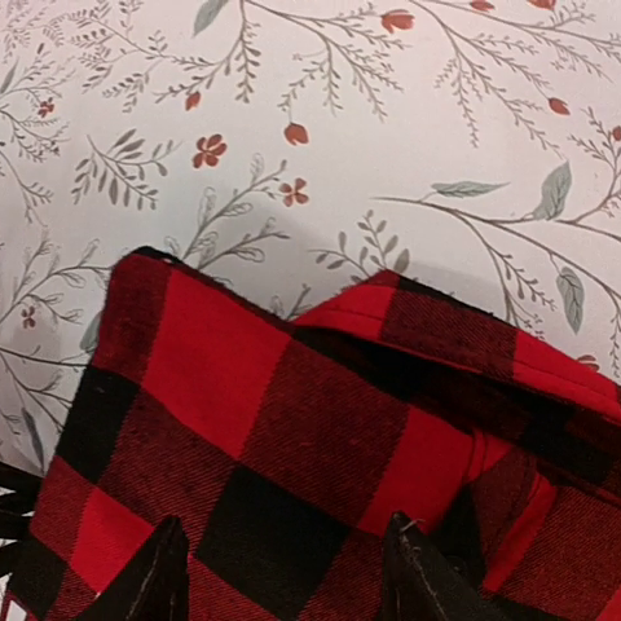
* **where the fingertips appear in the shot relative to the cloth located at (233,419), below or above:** below
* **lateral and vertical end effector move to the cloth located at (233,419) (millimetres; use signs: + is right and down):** [-14, -7]
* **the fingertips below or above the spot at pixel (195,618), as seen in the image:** above
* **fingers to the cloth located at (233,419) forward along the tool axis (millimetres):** 34
